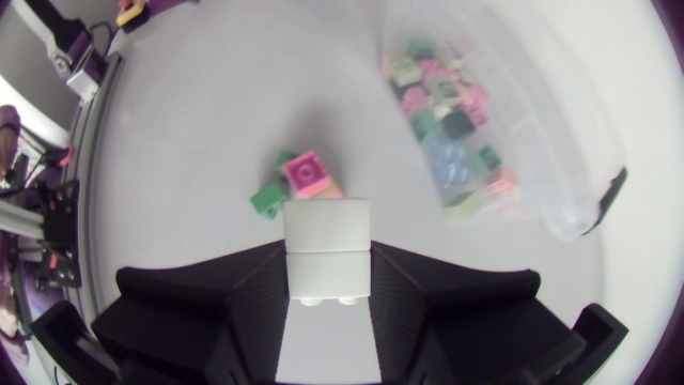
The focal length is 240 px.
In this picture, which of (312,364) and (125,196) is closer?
(312,364)

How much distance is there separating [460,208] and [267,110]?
245mm

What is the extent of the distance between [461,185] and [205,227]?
266mm

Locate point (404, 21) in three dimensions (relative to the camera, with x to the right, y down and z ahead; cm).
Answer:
(7.1, -15.7, 19.6)

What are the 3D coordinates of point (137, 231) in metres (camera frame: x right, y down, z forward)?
(-0.248, 0.065, 0.231)

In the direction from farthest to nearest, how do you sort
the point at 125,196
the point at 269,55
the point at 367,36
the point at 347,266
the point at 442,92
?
the point at 367,36, the point at 269,55, the point at 125,196, the point at 442,92, the point at 347,266

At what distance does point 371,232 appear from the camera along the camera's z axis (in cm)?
24.7

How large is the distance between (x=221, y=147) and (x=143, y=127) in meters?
0.151

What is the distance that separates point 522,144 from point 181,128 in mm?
352

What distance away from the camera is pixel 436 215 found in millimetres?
256

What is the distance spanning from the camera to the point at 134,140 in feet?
0.876

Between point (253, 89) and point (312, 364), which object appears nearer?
point (312, 364)

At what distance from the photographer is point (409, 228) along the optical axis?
0.250 metres

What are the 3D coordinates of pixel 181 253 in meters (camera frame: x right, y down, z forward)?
(-0.171, 0.084, 0.229)

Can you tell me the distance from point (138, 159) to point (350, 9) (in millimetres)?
424

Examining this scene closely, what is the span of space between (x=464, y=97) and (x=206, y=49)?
1.242ft

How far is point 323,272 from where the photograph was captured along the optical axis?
0.078 meters

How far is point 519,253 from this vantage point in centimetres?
24.3

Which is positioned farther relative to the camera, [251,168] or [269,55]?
[269,55]

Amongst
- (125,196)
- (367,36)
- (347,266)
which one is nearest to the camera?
(347,266)

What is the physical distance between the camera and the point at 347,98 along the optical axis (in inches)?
11.61

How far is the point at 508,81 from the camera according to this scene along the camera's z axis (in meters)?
0.101

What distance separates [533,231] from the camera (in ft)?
0.830
